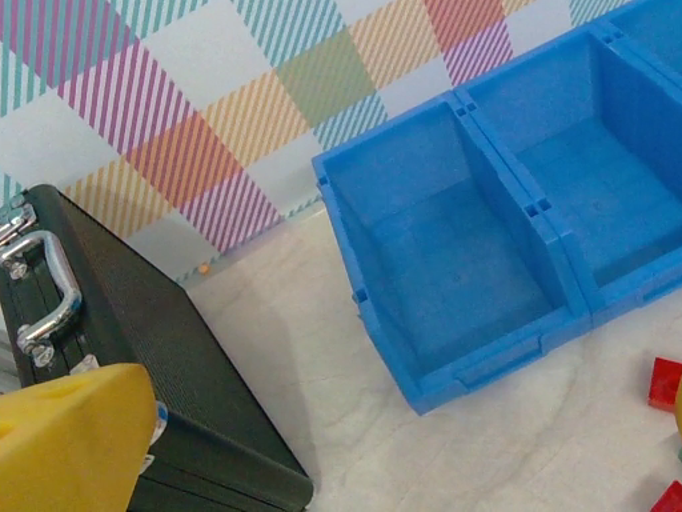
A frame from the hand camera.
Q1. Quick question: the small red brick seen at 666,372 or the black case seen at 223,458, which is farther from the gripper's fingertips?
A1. the small red brick

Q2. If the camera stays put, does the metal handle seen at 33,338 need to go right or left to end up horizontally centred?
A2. right

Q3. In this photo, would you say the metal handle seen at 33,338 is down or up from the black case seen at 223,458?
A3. up

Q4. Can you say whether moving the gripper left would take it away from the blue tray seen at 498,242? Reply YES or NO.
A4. YES

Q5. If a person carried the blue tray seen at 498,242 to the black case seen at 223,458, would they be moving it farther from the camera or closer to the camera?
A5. closer

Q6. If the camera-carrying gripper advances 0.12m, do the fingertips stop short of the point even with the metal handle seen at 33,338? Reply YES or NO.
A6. YES

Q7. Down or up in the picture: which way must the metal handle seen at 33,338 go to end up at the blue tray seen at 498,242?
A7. up

